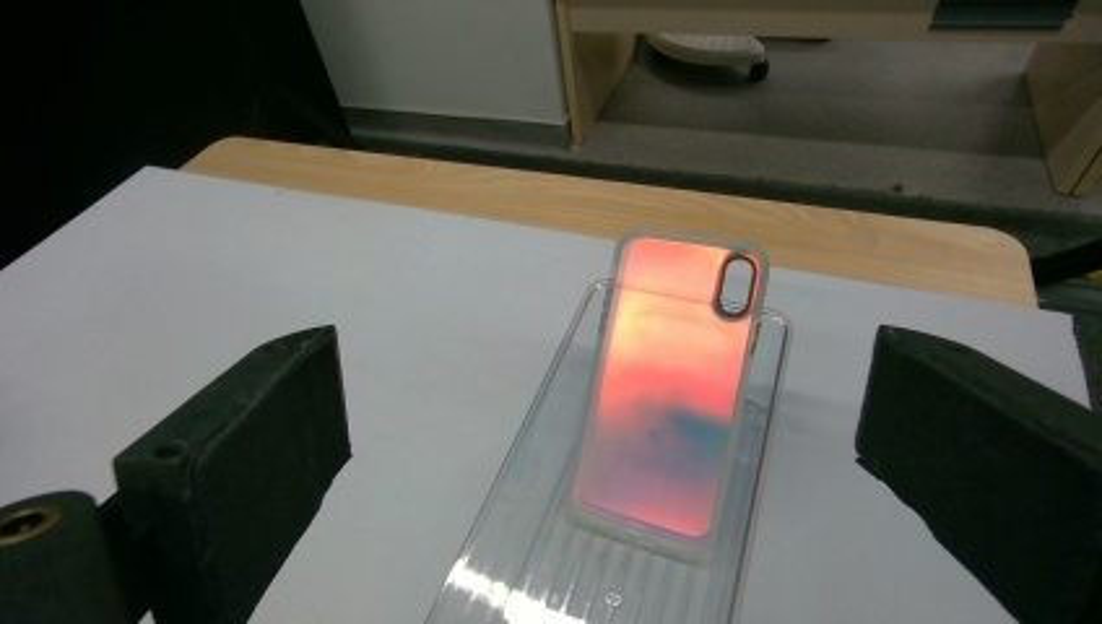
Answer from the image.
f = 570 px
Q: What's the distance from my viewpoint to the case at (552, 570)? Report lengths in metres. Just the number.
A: 0.268
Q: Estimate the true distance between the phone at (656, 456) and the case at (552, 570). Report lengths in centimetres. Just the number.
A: 7.4
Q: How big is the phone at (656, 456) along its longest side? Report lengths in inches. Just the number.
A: 5.8
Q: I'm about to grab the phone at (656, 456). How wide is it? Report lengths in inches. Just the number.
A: 2.6
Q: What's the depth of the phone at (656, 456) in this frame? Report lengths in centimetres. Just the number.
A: 26.9
